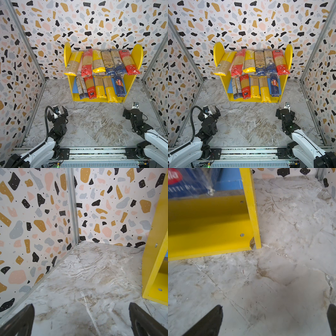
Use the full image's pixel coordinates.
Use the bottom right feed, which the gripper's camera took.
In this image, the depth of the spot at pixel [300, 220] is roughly 11.0 inches.
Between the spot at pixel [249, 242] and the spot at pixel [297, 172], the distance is 16.5 inches.
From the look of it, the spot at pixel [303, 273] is 8.0 inches from the camera.
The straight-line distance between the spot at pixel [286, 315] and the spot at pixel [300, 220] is 9.0 inches.
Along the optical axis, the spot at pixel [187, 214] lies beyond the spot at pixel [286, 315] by 6.3 inches.
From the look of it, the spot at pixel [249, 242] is 9.9 inches from the camera.
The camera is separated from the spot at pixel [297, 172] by 17.2 inches.
